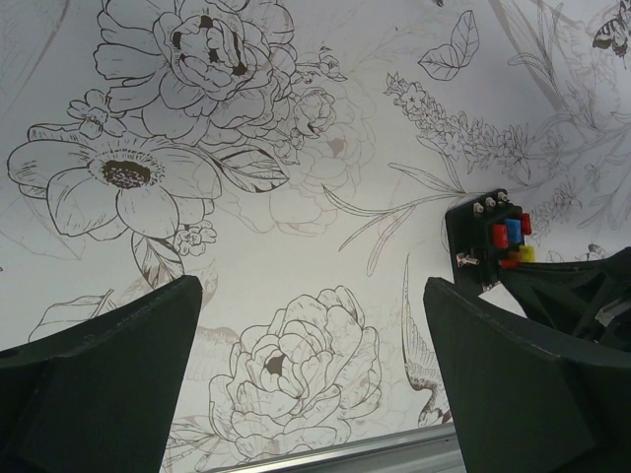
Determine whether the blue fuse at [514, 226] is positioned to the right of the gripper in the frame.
Yes
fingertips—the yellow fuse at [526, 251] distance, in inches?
About 10.0 in straight-line.
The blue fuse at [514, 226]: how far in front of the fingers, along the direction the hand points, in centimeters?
The blue fuse at [514, 226]: 12.3 cm.
